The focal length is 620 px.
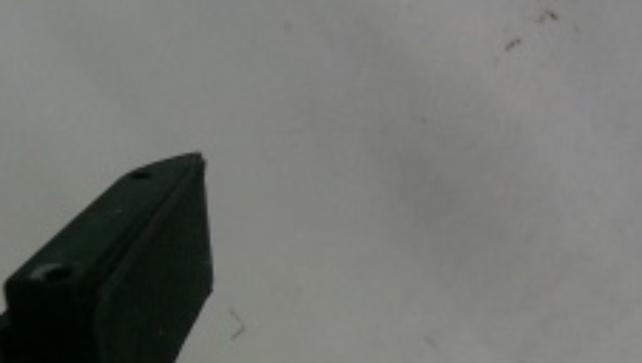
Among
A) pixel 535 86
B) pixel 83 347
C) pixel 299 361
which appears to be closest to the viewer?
pixel 83 347

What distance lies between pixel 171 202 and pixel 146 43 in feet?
0.283

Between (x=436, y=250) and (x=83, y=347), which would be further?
(x=436, y=250)

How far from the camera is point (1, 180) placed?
17.5 centimetres

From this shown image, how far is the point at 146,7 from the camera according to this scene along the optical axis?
0.526ft

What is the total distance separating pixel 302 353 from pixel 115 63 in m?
0.092

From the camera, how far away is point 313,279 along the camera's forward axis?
17.0cm

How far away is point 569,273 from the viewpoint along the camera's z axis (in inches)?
6.32

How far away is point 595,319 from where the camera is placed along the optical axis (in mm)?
162

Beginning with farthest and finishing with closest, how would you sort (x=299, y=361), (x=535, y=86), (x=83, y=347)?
(x=299, y=361)
(x=535, y=86)
(x=83, y=347)

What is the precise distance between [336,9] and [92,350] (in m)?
0.109

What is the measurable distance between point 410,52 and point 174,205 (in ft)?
0.281

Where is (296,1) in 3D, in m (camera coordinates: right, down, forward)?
(-0.006, -0.046, 0.155)

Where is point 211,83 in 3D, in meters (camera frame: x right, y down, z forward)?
(-0.028, -0.026, 0.162)

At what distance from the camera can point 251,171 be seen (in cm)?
16.6

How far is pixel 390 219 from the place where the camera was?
164 mm

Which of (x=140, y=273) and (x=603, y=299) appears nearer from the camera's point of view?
(x=140, y=273)

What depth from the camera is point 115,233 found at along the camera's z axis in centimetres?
7.9

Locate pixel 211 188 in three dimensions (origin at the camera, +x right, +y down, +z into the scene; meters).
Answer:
(-0.028, 0.002, 0.168)

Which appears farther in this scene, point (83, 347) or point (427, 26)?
point (427, 26)

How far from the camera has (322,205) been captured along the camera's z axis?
16.5cm

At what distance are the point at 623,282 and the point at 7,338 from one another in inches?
5.71

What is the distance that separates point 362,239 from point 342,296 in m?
0.017
